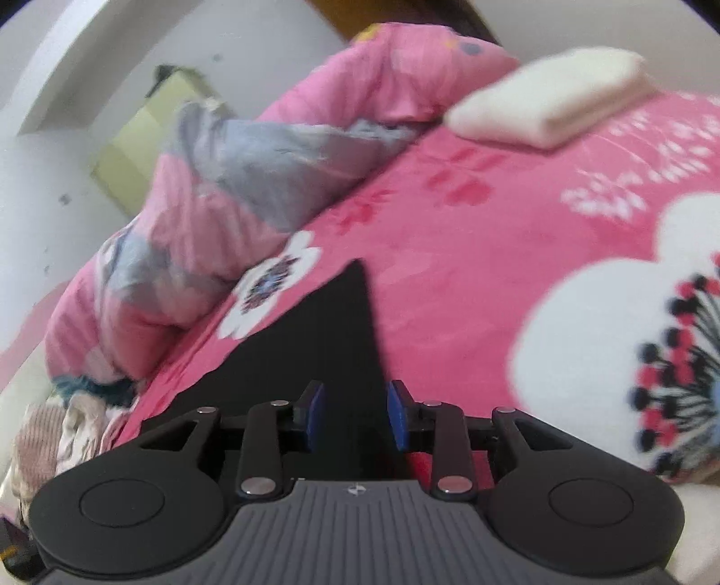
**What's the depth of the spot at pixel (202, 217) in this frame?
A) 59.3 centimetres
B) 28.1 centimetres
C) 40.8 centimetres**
A)

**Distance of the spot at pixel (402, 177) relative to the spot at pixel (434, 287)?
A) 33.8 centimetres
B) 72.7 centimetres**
A)

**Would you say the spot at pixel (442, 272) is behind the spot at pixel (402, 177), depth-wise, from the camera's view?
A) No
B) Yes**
A)

